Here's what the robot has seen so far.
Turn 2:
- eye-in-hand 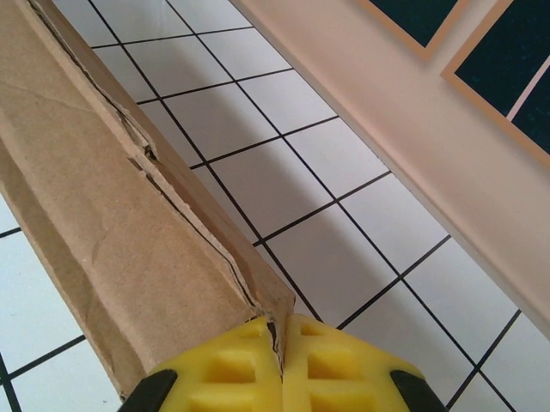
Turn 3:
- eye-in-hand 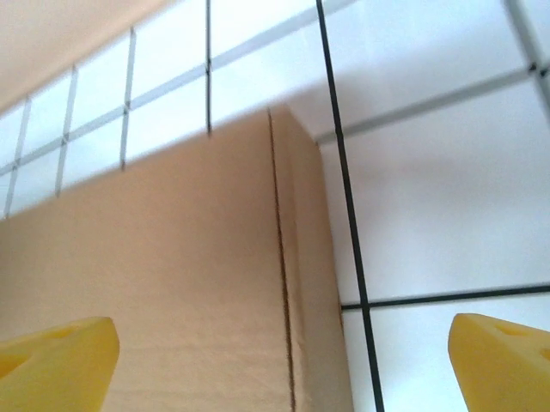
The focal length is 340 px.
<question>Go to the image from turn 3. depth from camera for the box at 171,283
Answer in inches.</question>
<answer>about 6.8 in</answer>
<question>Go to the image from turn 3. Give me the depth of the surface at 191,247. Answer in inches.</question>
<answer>about 6.8 in</answer>
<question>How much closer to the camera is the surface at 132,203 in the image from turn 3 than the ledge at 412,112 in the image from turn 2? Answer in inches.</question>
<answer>7.8 in</answer>
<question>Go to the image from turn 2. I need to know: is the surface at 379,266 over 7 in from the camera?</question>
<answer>yes</answer>
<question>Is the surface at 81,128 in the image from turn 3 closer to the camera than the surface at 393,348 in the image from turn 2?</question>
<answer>no</answer>
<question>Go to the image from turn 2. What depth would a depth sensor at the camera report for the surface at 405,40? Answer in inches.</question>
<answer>about 14.9 in</answer>
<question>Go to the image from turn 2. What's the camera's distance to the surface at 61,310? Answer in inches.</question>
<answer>about 9.2 in</answer>
